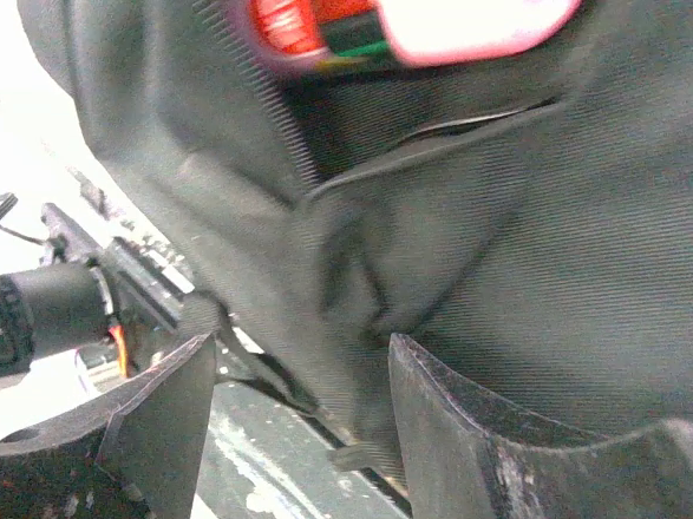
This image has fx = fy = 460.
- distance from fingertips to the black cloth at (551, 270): 78 millimetres.
